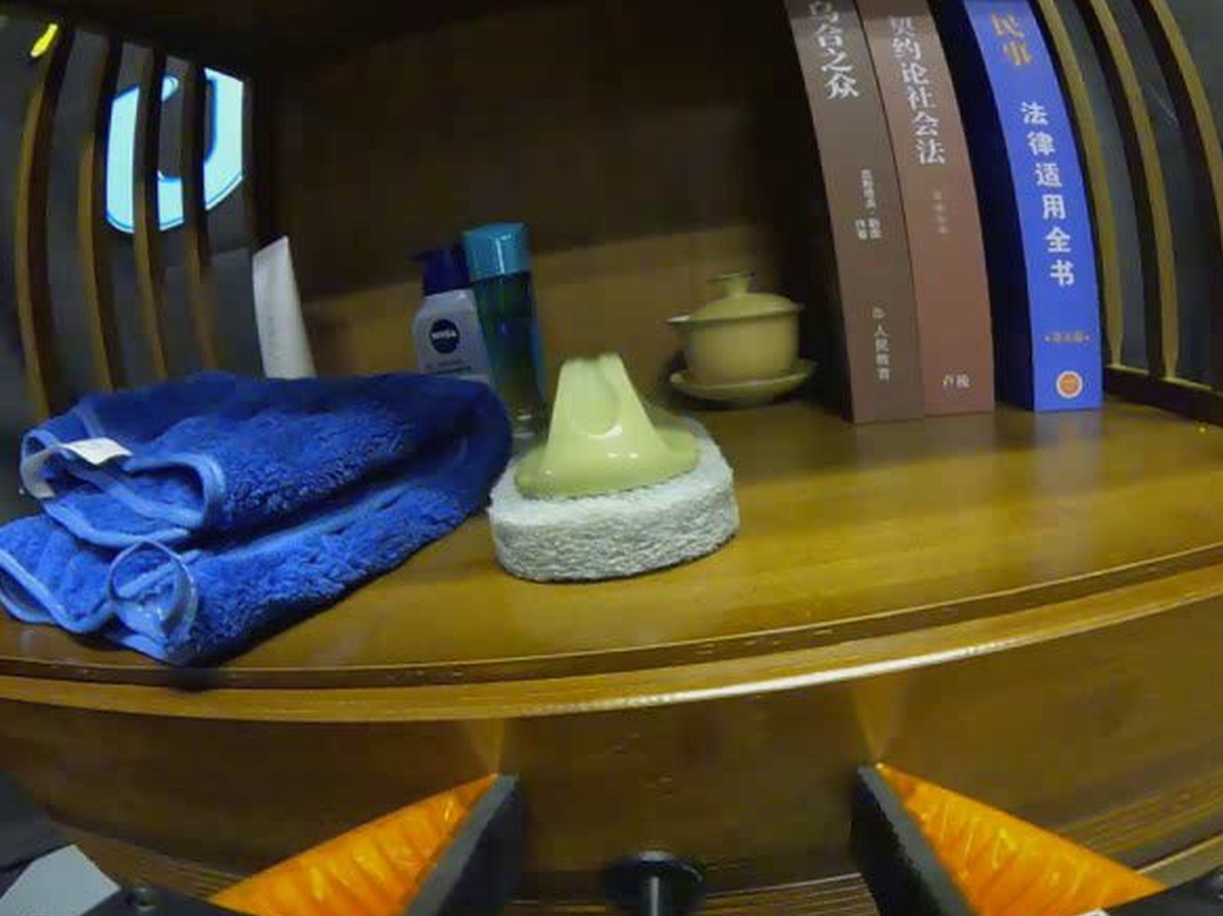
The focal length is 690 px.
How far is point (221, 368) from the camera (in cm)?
35.2
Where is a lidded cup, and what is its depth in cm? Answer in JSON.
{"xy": [736, 335], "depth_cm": 35.8}
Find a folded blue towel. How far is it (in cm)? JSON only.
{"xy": [240, 505], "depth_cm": 16.6}
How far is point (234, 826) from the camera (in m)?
0.138
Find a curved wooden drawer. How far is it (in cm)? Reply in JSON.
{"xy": [715, 761], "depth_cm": 13.0}
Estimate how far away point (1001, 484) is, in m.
0.210
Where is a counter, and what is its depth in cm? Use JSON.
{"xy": [1009, 530], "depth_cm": 17.5}
